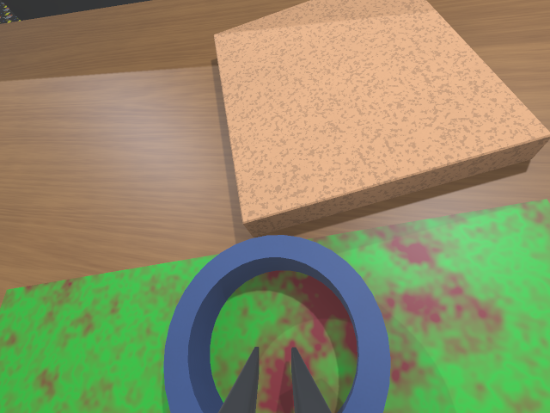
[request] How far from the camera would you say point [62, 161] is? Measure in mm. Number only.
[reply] 255
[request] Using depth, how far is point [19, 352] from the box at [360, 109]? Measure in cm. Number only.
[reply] 26
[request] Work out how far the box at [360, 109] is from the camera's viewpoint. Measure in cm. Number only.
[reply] 18
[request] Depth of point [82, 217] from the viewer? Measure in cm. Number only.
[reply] 22
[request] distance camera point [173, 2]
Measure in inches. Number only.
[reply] 14
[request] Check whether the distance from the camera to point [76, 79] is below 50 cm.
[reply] yes
